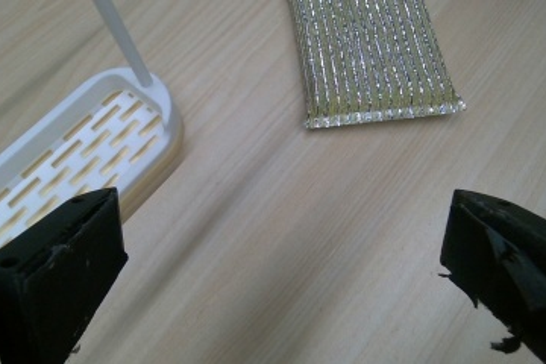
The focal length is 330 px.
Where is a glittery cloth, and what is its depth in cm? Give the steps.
Position in the image: (375, 75)
Edge pixels: (302, 64), (439, 49)
Size in pixels = √((439 - 302)² + (64 - 49)²) = 138 px
Actual size ≈ 9.3 cm
Distance from the camera = focal length × actual size / size in pixels = 330 × 9.3 / 138 = 22.2 cm
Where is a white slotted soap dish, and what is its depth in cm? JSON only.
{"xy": [103, 143], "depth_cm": 19.9}
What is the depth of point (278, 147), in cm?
20.5
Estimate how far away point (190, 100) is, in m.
0.219
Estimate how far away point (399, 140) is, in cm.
20.3
